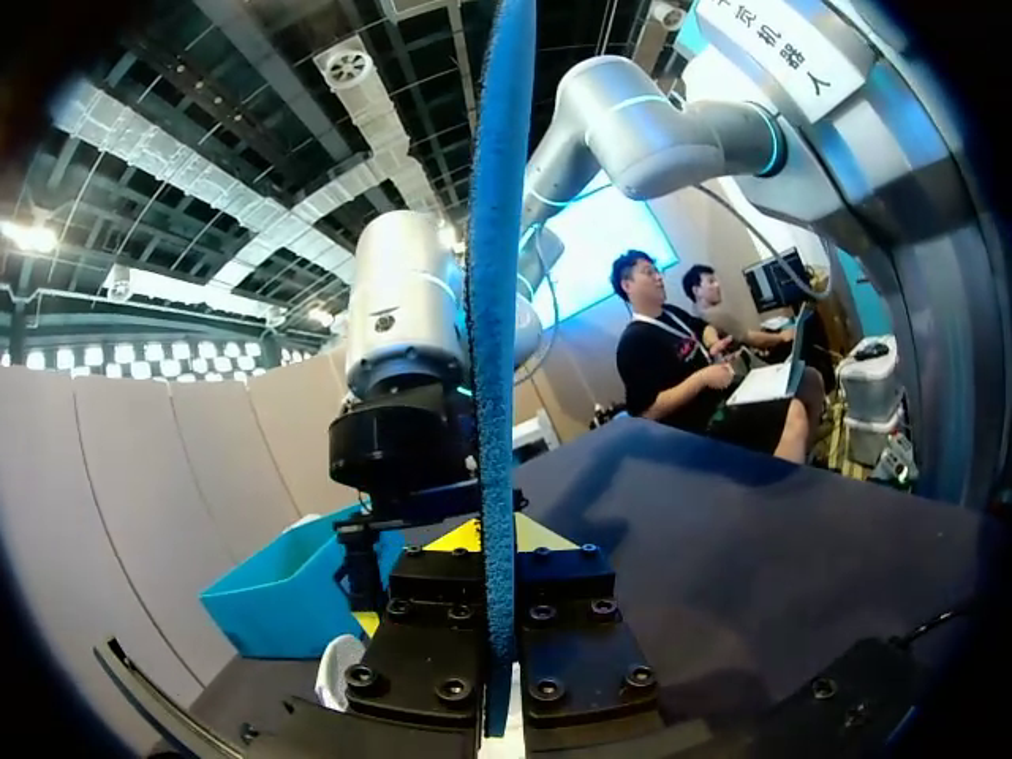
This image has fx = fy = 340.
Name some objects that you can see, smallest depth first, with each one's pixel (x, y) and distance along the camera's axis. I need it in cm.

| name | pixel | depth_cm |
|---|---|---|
| blue plastic bin | [283, 601] | 30.5 |
| laptop | [780, 381] | 88.2 |
| computer monitor | [770, 286] | 169.2 |

